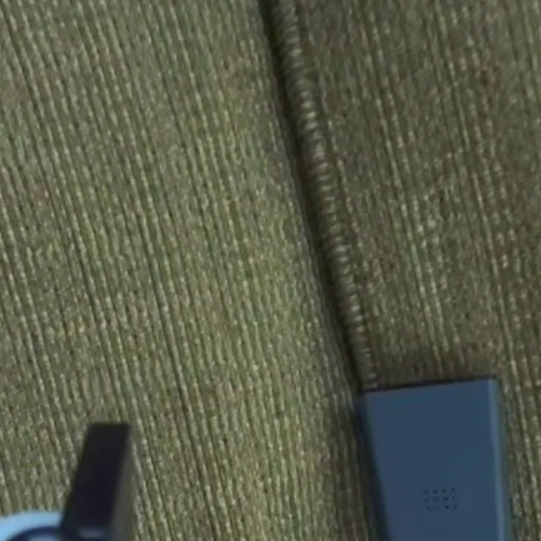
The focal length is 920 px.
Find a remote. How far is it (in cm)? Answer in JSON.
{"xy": [442, 517], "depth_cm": 30.1}
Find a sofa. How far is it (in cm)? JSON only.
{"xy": [45, 218], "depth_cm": 29.9}
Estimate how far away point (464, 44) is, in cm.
28.6
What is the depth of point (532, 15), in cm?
28.2
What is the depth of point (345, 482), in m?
0.31
